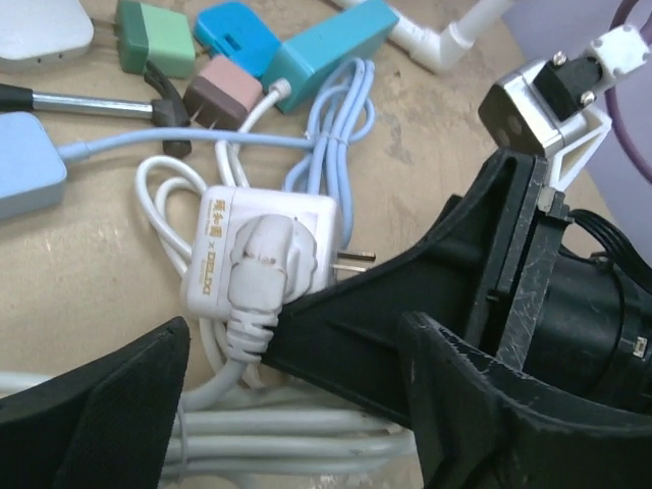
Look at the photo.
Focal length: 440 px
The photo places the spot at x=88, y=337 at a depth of 221 millimeters.
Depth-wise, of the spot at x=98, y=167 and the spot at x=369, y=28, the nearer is the spot at x=98, y=167.
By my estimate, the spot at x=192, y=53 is 294 millimeters from the camera.
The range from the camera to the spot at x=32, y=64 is 252 millimeters.
